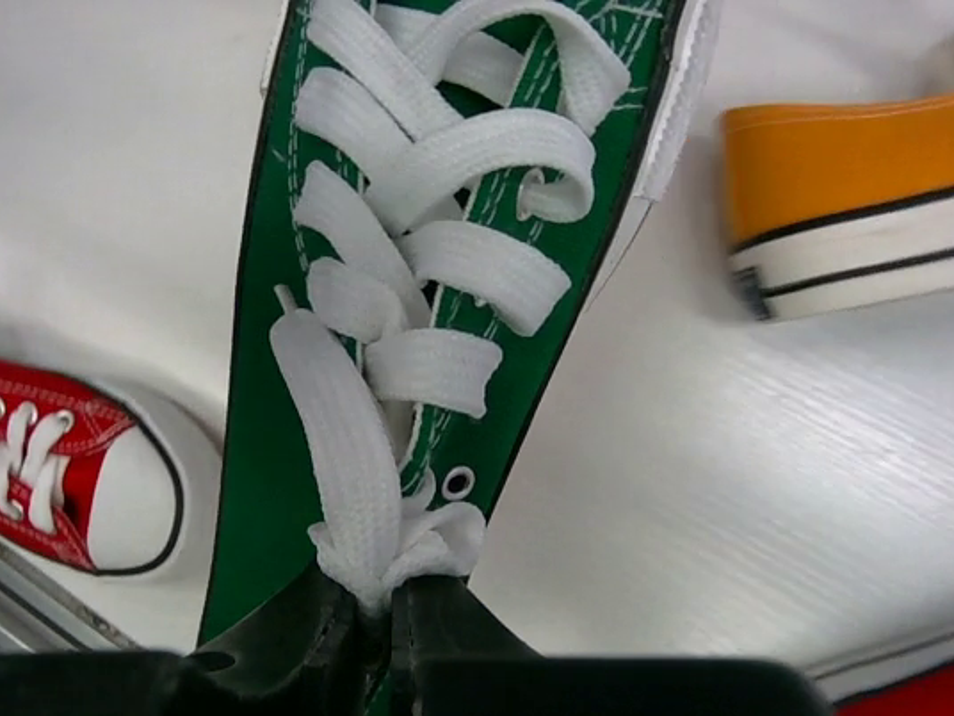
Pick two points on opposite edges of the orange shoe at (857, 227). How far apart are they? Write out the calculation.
Real size ≈ 6.1 cm
Edges: (846, 106), (864, 303)
Apparent size = √((864 - 846)² + (303 - 106)²) = 198 px
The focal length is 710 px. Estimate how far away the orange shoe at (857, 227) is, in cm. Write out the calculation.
Depth = focal length × real size / apparent size = 710 × 6.1 / 198 = 21.9 cm
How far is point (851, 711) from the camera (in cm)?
23.6
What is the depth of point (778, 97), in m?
0.258
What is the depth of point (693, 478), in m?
0.275
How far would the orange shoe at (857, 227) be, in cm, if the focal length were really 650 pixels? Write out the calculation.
Depth = focal length × real size / apparent size = 650 × 6.1 / 198 = 20.0 cm
